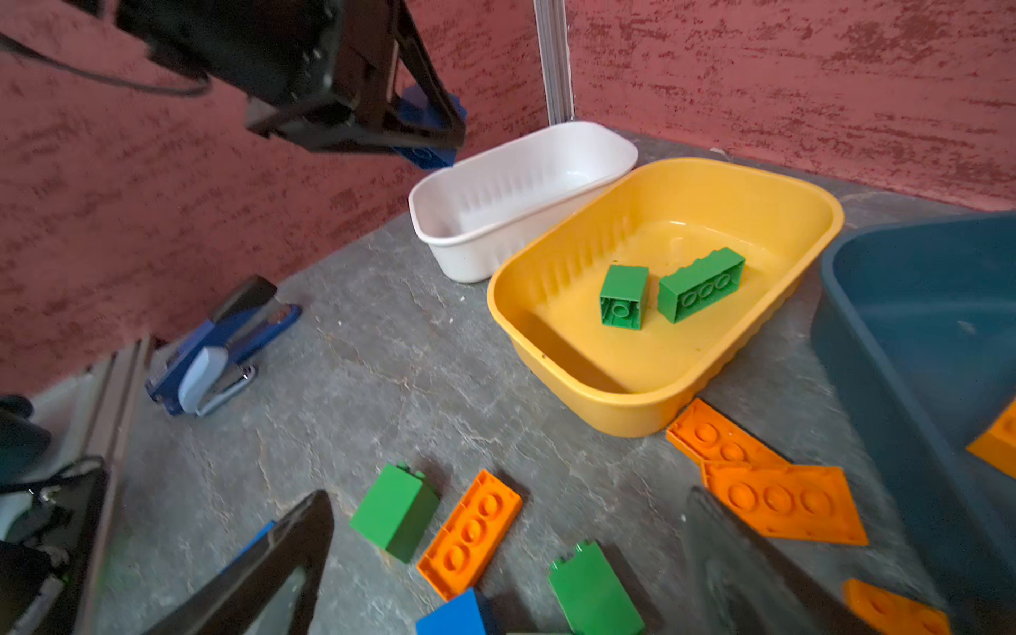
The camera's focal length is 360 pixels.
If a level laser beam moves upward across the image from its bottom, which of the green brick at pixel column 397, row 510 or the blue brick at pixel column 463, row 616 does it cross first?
the blue brick

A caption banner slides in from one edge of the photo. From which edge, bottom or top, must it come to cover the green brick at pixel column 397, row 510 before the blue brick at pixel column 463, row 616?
top

